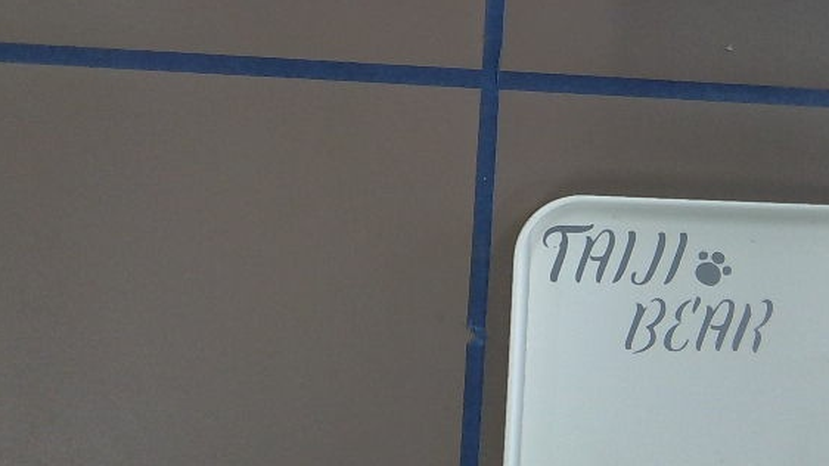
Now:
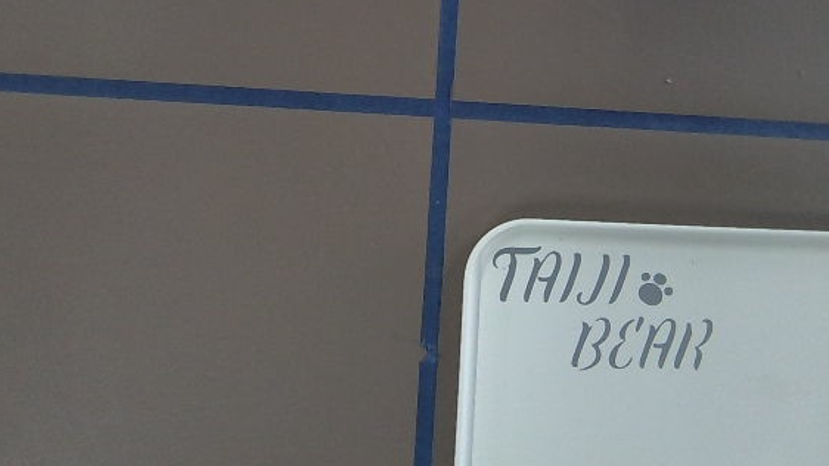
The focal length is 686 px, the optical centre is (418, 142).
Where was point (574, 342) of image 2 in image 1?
[628, 324]
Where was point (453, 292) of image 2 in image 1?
[501, 272]
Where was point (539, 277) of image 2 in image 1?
[591, 257]
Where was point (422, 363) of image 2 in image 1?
[469, 346]
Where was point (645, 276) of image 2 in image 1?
[702, 255]
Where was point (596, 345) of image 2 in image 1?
[651, 327]
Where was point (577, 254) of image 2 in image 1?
[631, 232]
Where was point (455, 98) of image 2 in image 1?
[503, 68]
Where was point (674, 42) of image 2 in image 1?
[736, 7]
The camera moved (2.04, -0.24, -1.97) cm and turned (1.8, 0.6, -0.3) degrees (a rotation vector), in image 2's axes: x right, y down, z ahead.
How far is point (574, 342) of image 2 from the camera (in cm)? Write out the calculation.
In image 1: (628, 324)
Lens distortion: small
With the camera's turn undone = (628, 324) rotated by (-1.8, -0.6, 0.3) degrees = (621, 348)
Shift in x = 621 − 574 = 47 px
Pixels from centre = 621 − 418 = 203 px
Depth = (focal length × move right − pixels from centre × move ahead) / shift = (686 × 2.04 − 203 × (-1.97)) / 47 = (1399.44 − (-399.91)) / 47 = 1799.35 / 47 = 38.3 cm
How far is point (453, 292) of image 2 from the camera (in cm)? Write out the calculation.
In image 1: (501, 272)
Lens distortion: small
With the camera's turn undone = (501, 272) rotated by (-1.8, -0.6, 0.3) degrees = (493, 295)
Shift in x = 493 − 453 = 40 px
Pixels from centre = 493 − 418 = 75 px
Depth = (focal length × move right − pixels from centre × move ahead) / shift = (686 × 2.04 − 75 × (-1.97)) / 40 = (1399.44 − (-147.75)) / 40 = 1547.19 / 40 = 38.7 cm
